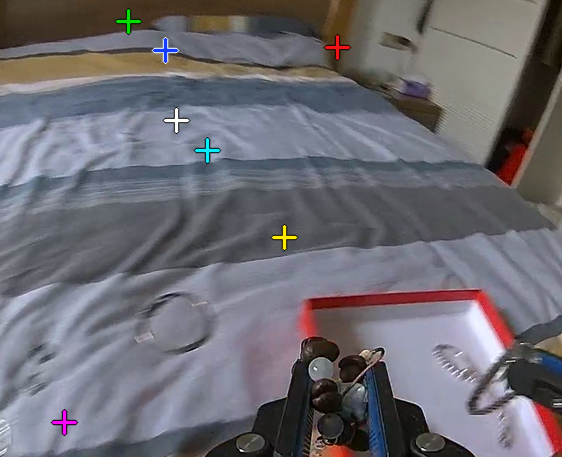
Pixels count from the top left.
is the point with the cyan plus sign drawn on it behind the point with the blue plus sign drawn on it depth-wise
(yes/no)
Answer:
No.
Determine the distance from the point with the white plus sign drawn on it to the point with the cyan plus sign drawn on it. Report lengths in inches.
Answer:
7.3in.
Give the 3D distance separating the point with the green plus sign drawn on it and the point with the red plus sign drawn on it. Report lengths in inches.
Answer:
40.2in.
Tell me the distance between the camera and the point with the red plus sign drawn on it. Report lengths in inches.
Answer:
66.5in.
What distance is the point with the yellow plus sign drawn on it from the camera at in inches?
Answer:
17.7in.
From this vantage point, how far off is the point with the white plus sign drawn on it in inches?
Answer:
29.9in.
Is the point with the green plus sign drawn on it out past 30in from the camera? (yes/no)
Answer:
Yes.
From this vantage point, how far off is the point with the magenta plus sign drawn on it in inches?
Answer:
8.8in.
